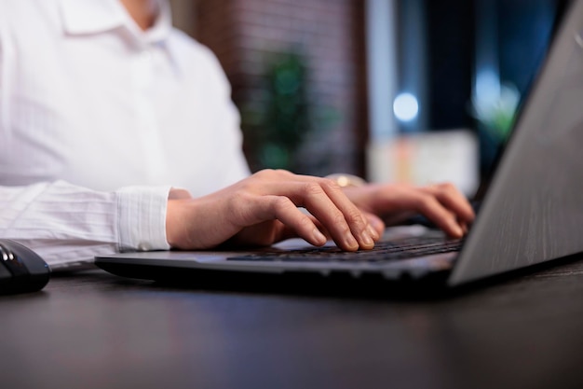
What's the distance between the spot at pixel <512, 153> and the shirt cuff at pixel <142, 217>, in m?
About 0.348 metres apart.
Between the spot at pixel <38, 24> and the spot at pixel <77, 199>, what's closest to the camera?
The spot at pixel <77, 199> is closest.
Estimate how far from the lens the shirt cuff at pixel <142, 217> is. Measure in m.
I'd say 0.733 metres.
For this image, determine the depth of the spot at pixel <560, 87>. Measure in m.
About 0.511 metres from the camera.
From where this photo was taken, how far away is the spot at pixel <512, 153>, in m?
0.487 metres.
